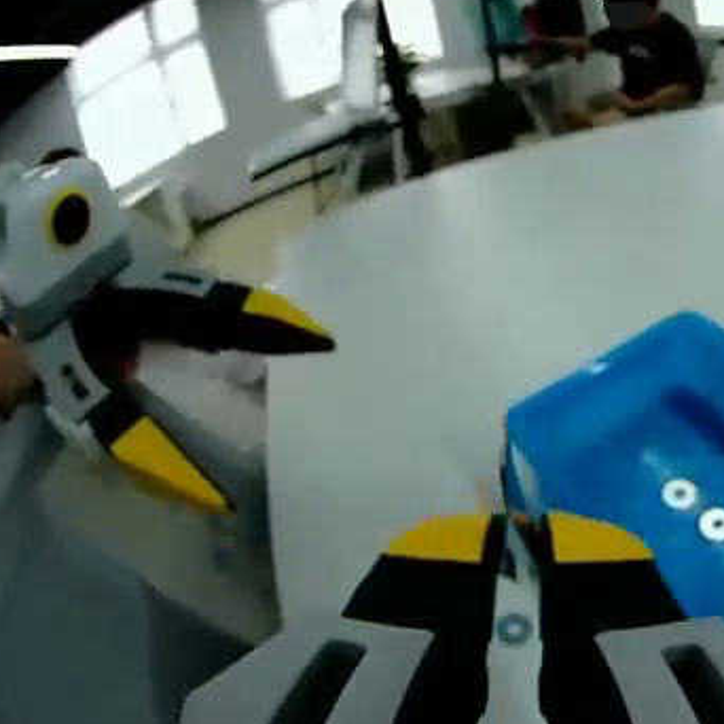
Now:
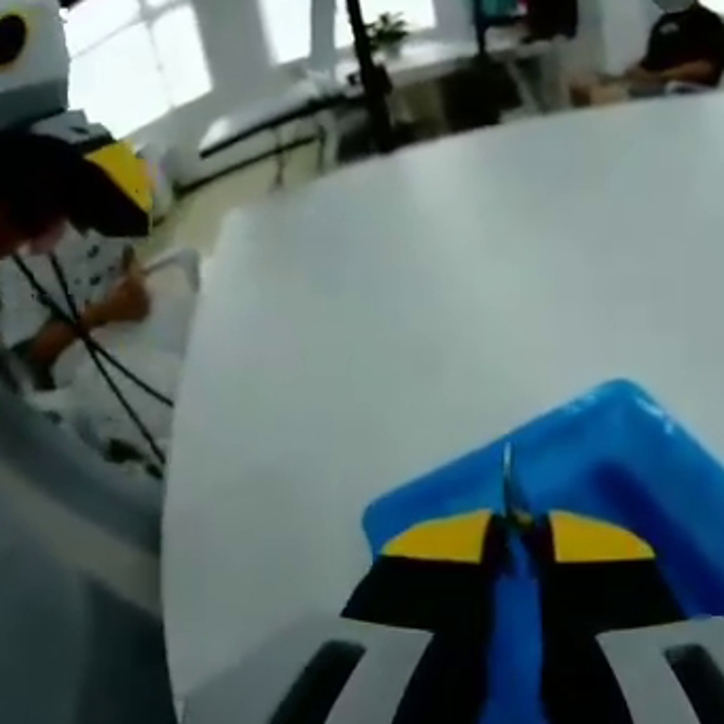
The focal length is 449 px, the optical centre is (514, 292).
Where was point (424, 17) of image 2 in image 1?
[432, 48]
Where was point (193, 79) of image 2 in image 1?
[207, 116]
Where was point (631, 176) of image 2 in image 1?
[657, 180]
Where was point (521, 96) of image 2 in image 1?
[535, 120]
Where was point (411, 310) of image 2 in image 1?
[484, 295]
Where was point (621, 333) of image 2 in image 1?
[667, 300]
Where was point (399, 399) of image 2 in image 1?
[488, 362]
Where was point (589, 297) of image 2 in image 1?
[637, 275]
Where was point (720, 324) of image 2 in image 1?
out of view
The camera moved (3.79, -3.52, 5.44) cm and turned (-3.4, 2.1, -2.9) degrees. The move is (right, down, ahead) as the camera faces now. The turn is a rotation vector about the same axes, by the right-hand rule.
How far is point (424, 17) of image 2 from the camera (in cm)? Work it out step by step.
Match in image 1: (432, 48)
Lens distortion: too large to triangulate
Depth by eye ≈ 336.9 cm
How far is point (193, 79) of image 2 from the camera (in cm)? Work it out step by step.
Match in image 1: (207, 116)
Lens distortion: too large to triangulate
Depth by eye ≈ 283.7 cm
